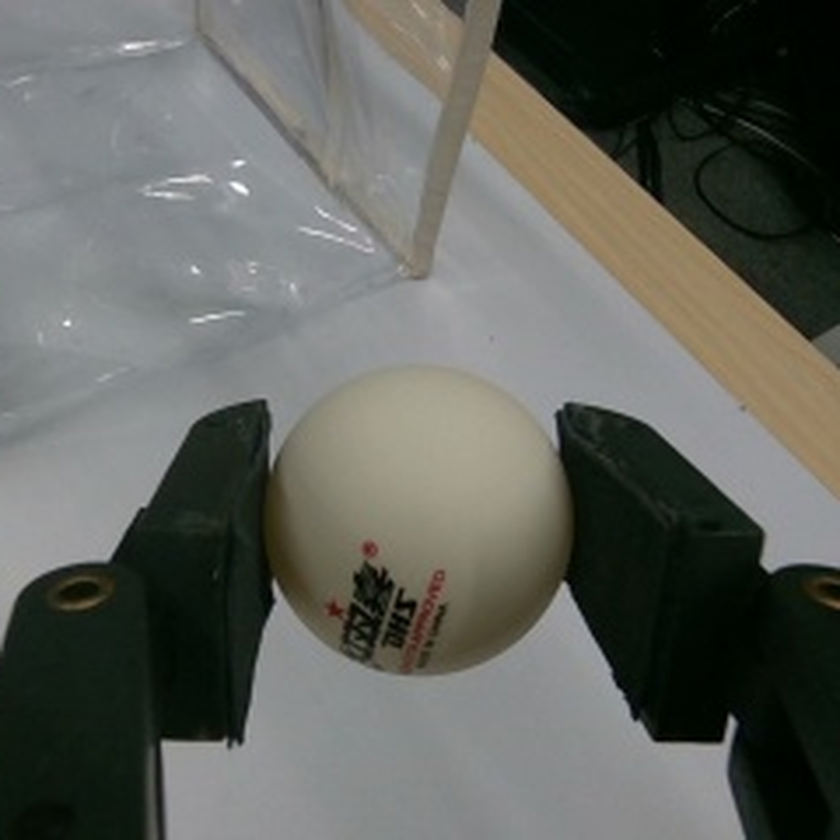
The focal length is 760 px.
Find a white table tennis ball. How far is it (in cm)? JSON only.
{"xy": [418, 498], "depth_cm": 7.0}
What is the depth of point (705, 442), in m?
0.329
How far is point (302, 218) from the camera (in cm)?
35.8
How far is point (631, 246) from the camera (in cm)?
42.5
